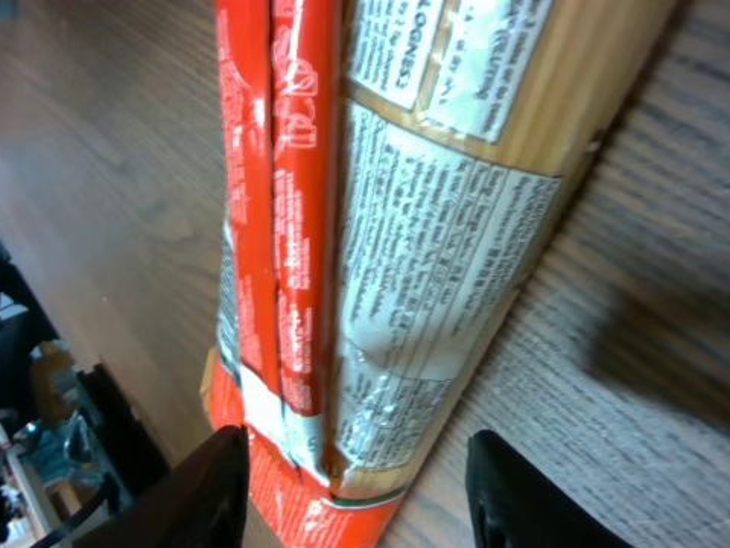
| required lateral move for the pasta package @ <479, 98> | right |
